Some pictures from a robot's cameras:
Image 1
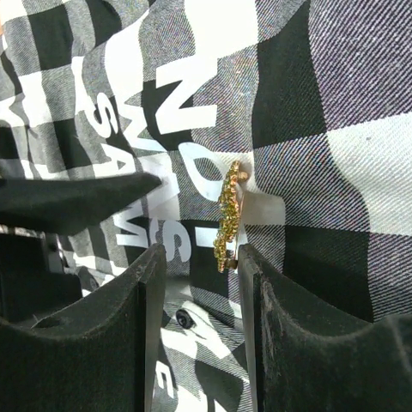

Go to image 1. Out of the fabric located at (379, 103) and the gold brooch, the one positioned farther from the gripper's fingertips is the fabric.
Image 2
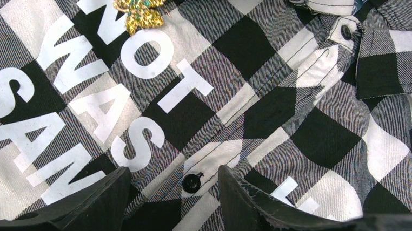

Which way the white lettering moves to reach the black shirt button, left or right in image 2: right.
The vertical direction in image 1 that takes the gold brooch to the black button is down.
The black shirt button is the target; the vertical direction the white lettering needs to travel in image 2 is down.
